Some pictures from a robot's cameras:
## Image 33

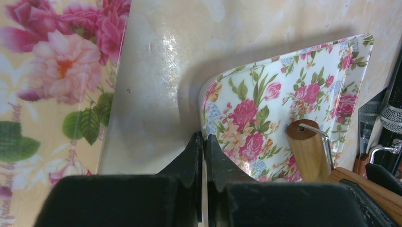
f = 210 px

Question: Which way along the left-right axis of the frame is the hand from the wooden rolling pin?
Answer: Left

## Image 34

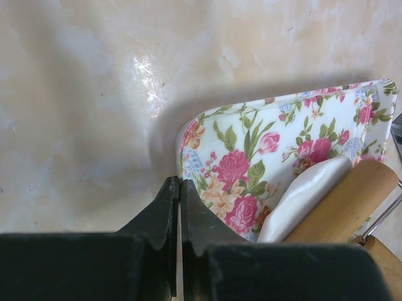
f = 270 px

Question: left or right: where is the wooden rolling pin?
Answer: Right

